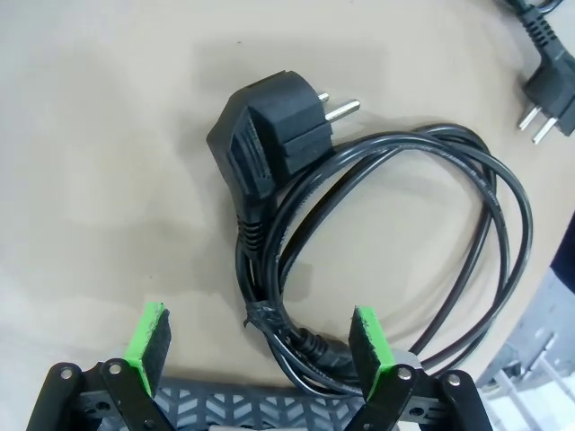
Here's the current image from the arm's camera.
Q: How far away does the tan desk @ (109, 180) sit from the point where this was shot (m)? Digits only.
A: 0.127
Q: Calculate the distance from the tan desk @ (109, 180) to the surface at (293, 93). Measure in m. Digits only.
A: 0.088
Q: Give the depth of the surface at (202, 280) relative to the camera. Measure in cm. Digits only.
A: 15.4
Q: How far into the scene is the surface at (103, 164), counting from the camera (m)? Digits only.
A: 0.124
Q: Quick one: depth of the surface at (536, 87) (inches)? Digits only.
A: 4.7
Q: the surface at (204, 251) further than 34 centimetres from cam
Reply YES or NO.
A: NO
